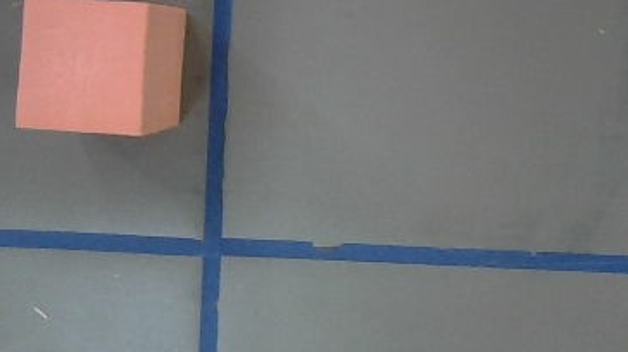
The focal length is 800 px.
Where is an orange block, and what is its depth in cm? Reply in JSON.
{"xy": [100, 61], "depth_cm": 37.1}
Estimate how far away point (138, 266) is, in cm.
43.9
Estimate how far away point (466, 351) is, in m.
0.441
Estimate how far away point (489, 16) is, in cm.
42.8
